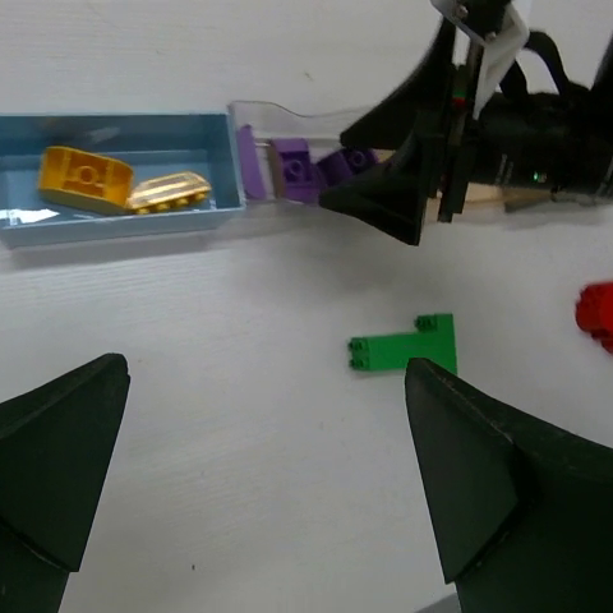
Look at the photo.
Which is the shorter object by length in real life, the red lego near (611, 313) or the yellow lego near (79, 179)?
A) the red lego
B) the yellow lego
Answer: B
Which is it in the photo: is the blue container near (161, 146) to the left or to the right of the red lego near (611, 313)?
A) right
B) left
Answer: B
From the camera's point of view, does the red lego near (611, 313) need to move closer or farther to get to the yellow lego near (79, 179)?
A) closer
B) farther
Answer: A
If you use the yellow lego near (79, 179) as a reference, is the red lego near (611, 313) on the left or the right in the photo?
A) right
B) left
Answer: A
